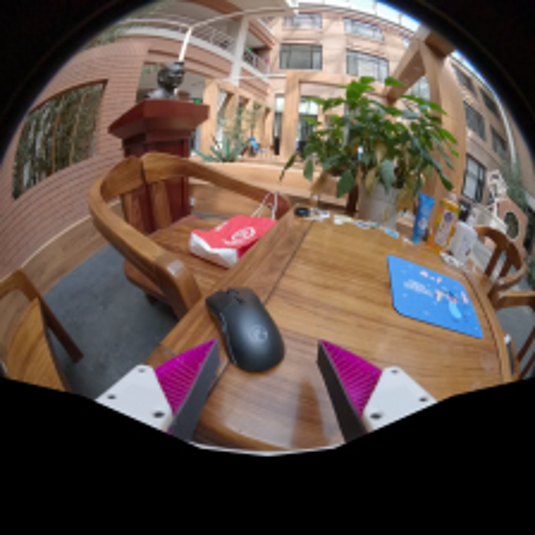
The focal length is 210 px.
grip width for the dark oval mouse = 54 mm
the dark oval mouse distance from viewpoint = 202 mm
